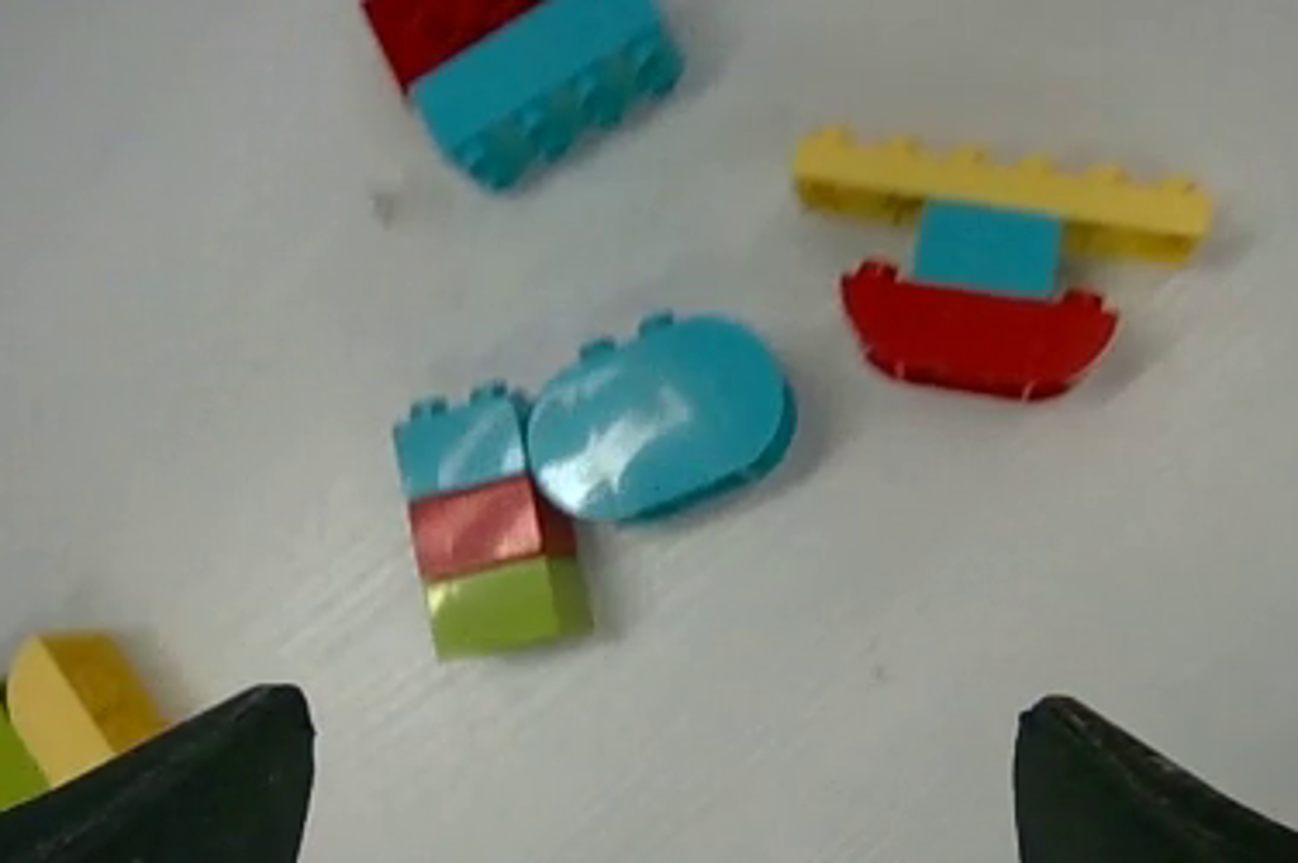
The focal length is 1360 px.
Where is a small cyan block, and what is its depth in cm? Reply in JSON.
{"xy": [978, 250], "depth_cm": 30.5}
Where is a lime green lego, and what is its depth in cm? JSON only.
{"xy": [519, 605], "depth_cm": 32.1}
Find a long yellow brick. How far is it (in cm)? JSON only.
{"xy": [1116, 215], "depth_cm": 30.1}
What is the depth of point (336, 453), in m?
0.362
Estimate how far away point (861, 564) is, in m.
0.338
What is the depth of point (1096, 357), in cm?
30.1
